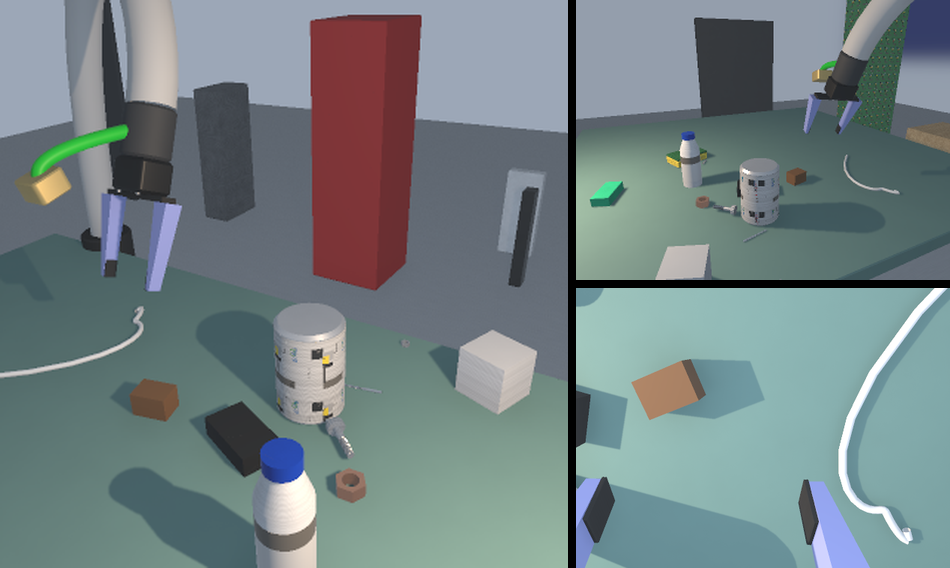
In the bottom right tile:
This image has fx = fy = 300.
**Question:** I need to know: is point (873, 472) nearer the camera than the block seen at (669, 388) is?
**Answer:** No.

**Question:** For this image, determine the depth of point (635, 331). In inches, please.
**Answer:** 9.0in.

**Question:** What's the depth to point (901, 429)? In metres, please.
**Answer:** 0.246m.

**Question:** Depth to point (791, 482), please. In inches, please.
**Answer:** 10.2in.

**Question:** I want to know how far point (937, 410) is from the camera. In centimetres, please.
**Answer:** 24.2cm.

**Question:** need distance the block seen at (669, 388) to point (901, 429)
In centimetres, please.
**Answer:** 18.0cm.

